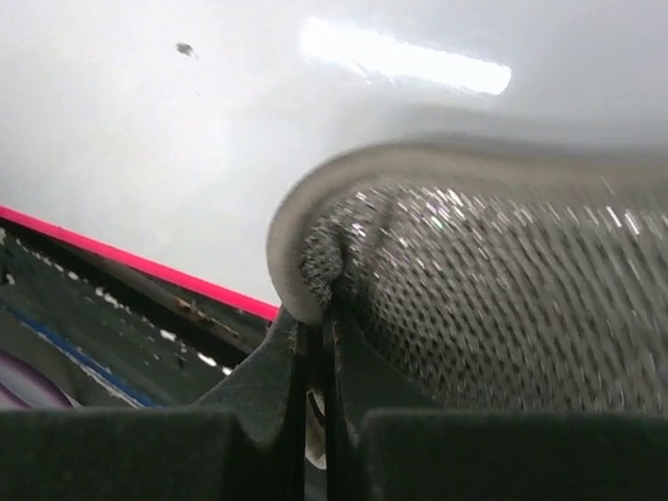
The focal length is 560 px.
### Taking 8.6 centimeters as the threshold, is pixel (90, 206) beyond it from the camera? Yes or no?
yes

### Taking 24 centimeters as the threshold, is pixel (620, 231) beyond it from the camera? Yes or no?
no

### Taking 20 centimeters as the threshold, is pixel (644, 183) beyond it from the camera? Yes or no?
no

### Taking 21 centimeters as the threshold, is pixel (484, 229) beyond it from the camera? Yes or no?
no

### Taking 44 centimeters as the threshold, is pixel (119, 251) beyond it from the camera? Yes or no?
no

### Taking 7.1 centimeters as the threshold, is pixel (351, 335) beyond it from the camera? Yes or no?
yes

